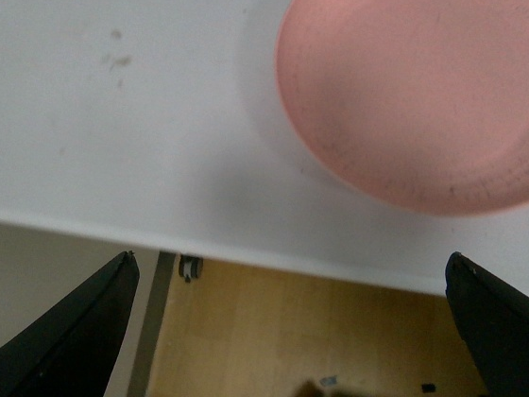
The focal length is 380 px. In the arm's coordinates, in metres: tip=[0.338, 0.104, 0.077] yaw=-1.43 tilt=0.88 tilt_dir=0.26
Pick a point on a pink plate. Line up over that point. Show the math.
Pink plate: pixel (424, 76)
Going straight down, the gripper lands at: (296, 306)
Gap right in the image ≈ 0.100 m
Gap up in the image ≈ 0.148 m
Image right, in the arm's axes = (cos(yaw), sin(yaw)) = (cos(-1.43), sin(-1.43)) = (0.140, -0.990)
Image up, in the arm's axes = (-sin(yaw), cos(yaw)) = (0.990, 0.140)
Move = gap right × image right + gap up × image up = 0.100 × (0.140, -0.990) + 0.148 × (0.990, 0.140) = (0.161, -0.078) m
New position = tip + move = (0.338, 0.104) + (0.161, -0.078) = (0.499, 0.026) m
Distance to move = √(0.161² + (-0.078)²) = 0.179 m
Lined up already (within 0.02 m)? 0.179 ≥ 0.02, so no
